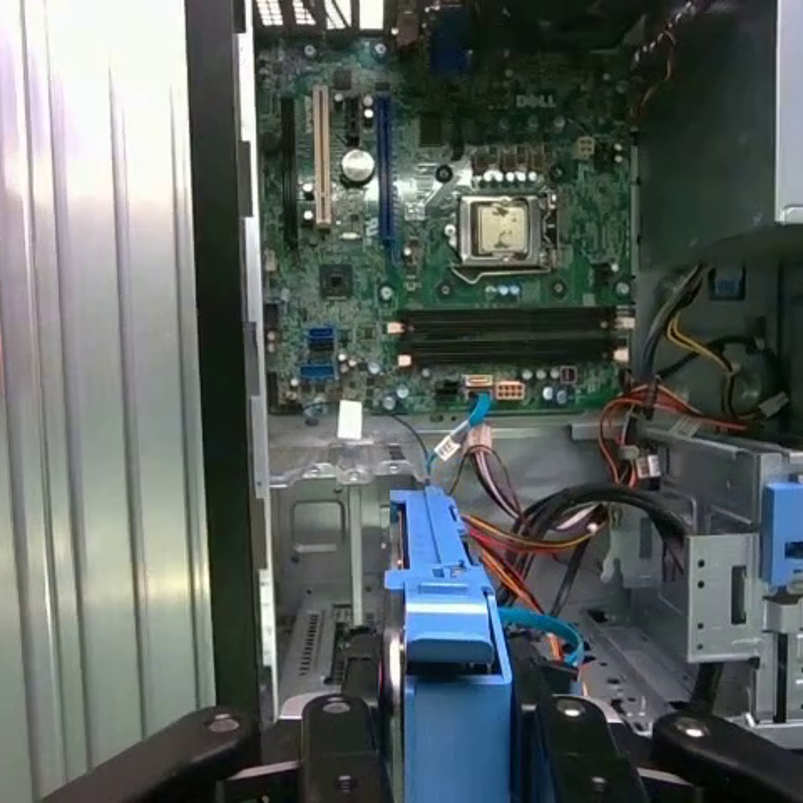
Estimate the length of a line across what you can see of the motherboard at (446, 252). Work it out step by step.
Actual span ≈ 22.1 cm
Opposite edges: (444, 71), (448, 411)
Span in pixels = √((448 − 444)² + (411 − 71)²) = 340 px
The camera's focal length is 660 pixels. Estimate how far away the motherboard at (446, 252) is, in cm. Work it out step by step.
Distance from the camera = focal length × actual span ÷ span in pixels = 660 × 22.1 ÷ 340 = 42.9 cm
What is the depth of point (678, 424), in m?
0.41
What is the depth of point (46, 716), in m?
0.46
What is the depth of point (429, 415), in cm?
44.7
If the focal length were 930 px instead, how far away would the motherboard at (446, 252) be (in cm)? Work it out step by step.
Distance from the camera = focal length × actual span ÷ span in pixels = 930 × 22.1 ÷ 340 = 60.5 cm
